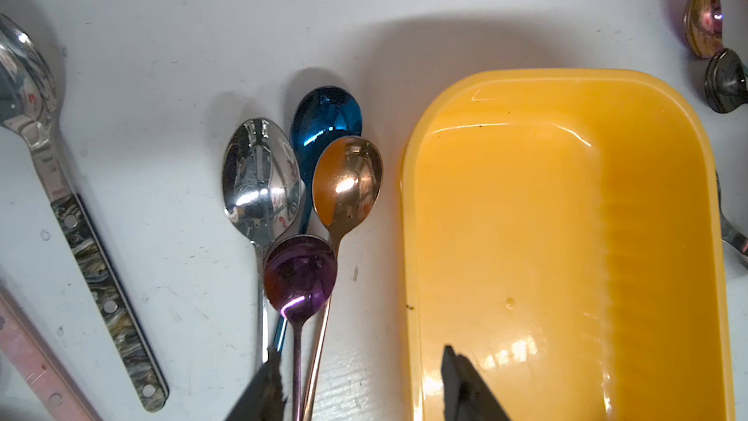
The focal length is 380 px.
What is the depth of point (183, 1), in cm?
22.0
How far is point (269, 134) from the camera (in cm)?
19.6
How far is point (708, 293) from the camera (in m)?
0.197
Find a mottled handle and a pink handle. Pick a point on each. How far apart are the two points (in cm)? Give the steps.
Mottled handle: at (87, 250), depth ~ 19.7 cm
Pink handle: at (15, 337), depth ~ 19.2 cm
Difference in the image plane ~ 5.1 cm
Depth difference = 19.7 - 19.2 = 0.5 cm
Total distance = sqrt(difference in the image plane**2 + depth difference**2) = sqrt(5.1**2 + 0.5**2) = 5.1 cm
